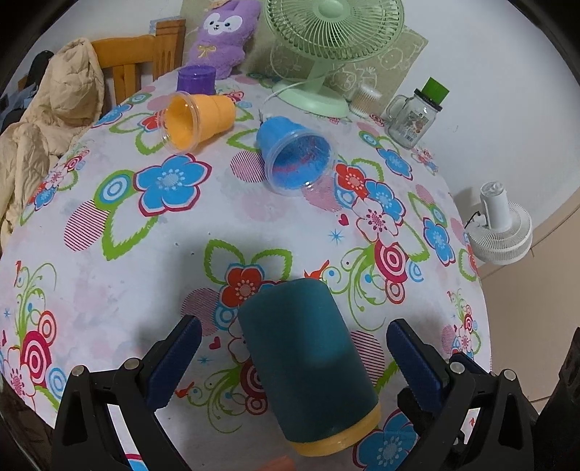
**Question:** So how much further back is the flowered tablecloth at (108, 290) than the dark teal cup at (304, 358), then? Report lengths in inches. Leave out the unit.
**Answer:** 1.0

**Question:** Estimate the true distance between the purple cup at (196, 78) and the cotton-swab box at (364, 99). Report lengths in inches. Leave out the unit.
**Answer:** 14.7

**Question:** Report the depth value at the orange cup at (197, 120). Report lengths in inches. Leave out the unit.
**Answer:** 7.3

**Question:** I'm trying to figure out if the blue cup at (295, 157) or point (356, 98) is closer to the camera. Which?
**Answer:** blue cup at (295, 157)

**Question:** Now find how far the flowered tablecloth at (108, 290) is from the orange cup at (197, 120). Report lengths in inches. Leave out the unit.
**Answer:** 7.2

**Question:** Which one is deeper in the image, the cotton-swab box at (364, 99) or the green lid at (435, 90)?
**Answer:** cotton-swab box

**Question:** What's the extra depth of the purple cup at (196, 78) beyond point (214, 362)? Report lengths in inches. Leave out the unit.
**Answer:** 2.3

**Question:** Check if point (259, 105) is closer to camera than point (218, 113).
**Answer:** Nope.

